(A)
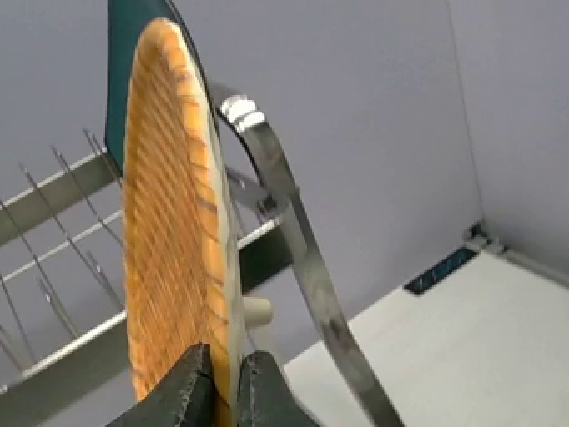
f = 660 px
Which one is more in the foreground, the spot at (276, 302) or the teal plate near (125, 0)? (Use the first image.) The teal plate near (125, 0), by the look of it.
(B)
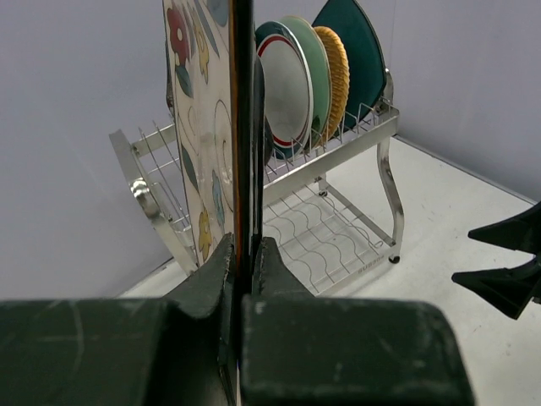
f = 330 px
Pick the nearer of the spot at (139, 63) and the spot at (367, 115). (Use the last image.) The spot at (367, 115) is the nearer one.
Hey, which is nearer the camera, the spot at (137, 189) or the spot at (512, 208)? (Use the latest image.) The spot at (137, 189), I think.
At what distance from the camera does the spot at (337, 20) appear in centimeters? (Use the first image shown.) Roughly 72.4cm from the viewpoint.
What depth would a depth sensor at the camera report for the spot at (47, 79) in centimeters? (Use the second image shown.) The depth is 52.3cm.
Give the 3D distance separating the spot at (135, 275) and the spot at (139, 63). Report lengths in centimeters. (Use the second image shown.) The distance is about 50.1cm.
